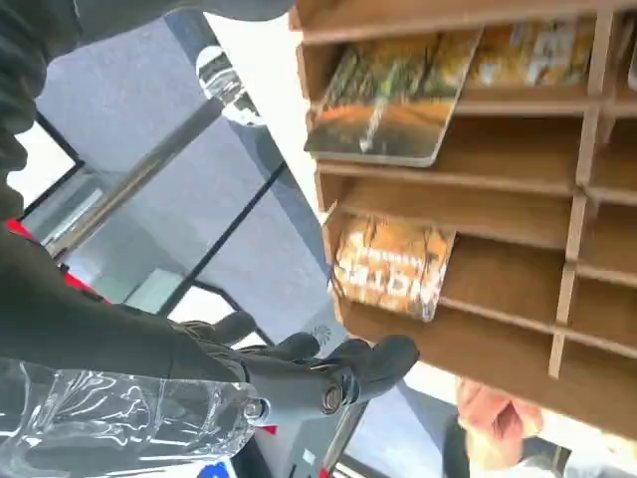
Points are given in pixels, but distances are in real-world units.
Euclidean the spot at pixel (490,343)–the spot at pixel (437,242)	5.1cm
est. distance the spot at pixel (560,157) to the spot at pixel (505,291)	5.5cm
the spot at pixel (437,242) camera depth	17.5cm
